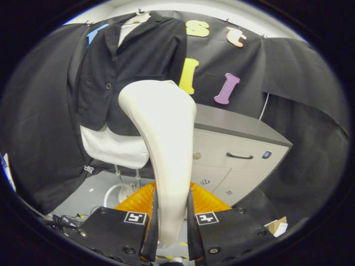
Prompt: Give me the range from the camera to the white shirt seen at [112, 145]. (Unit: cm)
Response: 42.1 cm

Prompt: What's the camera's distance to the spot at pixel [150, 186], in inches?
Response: 4.7 in

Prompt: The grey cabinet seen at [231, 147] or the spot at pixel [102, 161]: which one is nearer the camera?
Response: the grey cabinet seen at [231, 147]

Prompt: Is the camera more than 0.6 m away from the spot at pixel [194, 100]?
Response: yes

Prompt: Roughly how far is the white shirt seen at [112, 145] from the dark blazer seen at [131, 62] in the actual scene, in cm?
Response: 35.8 cm

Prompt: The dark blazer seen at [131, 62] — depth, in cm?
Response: 32.1 cm

